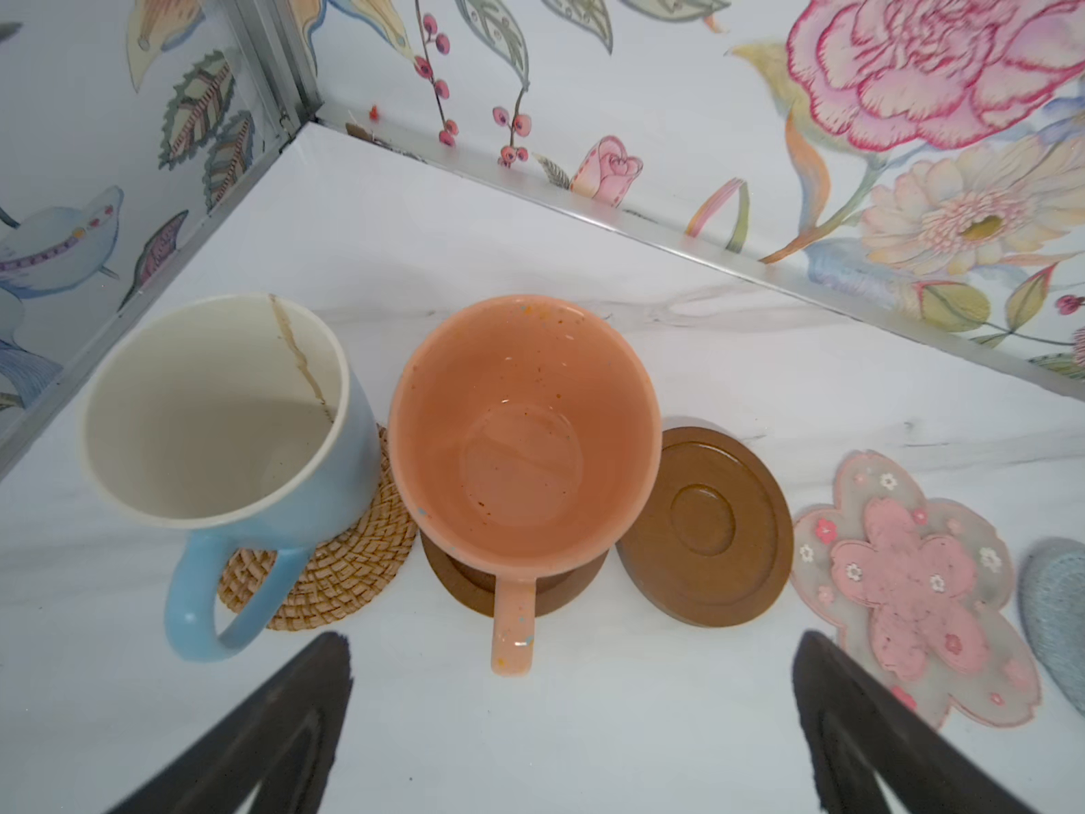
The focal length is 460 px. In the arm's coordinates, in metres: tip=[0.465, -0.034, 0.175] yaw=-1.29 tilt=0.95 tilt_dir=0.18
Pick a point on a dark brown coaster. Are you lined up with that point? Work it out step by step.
Dark brown coaster: at (462, 590)
Where the gripper would land, going straight down: (530, 662)
Gap right in the image: about -0.032 m
Gap up in the image: about 0.031 m
Image right, in the arm's axes = (cos(yaw), sin(yaw)) = (cos(-1.29), sin(-1.29)) = (0.277, -0.961)
Image up, in the arm's axes = (-sin(yaw), cos(yaw)) = (0.961, 0.277)
Move = gap right * image right + gap up * image up = -0.032 * (0.277, -0.961) + 0.031 * (0.961, 0.277) = (0.021, 0.039) m
Target = tip + move = (0.465, -0.034) + (0.021, 0.039) = (0.486, 0.005) m
Distance to move = sqrt(0.021^2 + 0.039^2) = 0.044 m
Lined up (within 0.02 m)? 0.044 >= 0.02, so no
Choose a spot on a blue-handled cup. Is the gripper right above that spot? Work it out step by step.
Blue-handled cup: at (219, 405)
Where the gripper would land, going straight down: (530, 662)
Gap right in the image: about -0.139 m
Gap up in the image: about 0.093 m
Image right, in the arm's axes = (cos(yaw), sin(yaw)) = (cos(-1.29), sin(-1.29)) = (0.277, -0.961)
Image up, in the arm's axes = (-sin(yaw), cos(yaw)) = (0.961, 0.277)
Move = gap right * image right + gap up * image up = -0.139 * (0.277, -0.961) + 0.093 * (0.961, 0.277) = (0.051, 0.159) m
Target = tip + move = (0.465, -0.034) + (0.051, 0.159) = (0.516, 0.125) m
Distance to move = sqrt(0.051^2 + 0.159^2) = 0.167 m
Lined up (within 0.02 m)? 0.167 >= 0.02, so no
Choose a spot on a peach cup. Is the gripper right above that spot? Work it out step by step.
Peach cup: at (522, 426)
Where the gripper would land, going straight down: (530, 662)
Gap right in the image: about -0.006 m
Gap up in the image: about 0.114 m
Image right, in the arm's axes = (cos(yaw), sin(yaw)) = (cos(-1.29), sin(-1.29)) = (0.277, -0.961)
Image up, in the arm's axes = (-sin(yaw), cos(yaw)) = (0.961, 0.277)
Move = gap right * image right + gap up * image up = -0.006 * (0.277, -0.961) + 0.114 * (0.961, 0.277) = (0.108, 0.037) m
Target = tip + move = (0.465, -0.034) + (0.108, 0.037) = (0.573, 0.003) m
Distance to move = sqrt(0.108^2 + 0.037^2) = 0.114 m
Lined up (within 0.02 m)? 0.114 >= 0.02, so no
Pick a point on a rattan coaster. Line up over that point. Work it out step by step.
Rattan coaster: at (347, 568)
Where the gripper would land, going straight down: (530, 662)
Gap right in the image: about -0.091 m
Gap up in the image: about 0.040 m
Image right, in the arm's axes = (cos(yaw), sin(yaw)) = (cos(-1.29), sin(-1.29)) = (0.277, -0.961)
Image up, in the arm's axes = (-sin(yaw), cos(yaw)) = (0.961, 0.277)
Move = gap right * image right + gap up * image up = -0.091 * (0.277, -0.961) + 0.040 * (0.961, 0.277) = (0.013, 0.099) m
Target = tip + move = (0.465, -0.034) + (0.013, 0.099) = (0.478, 0.065) m
Distance to move = sqrt(0.013^2 + 0.099^2) = 0.100 m
Lined up before moving (within 0.02 m)? 0.100 >= 0.02, so no
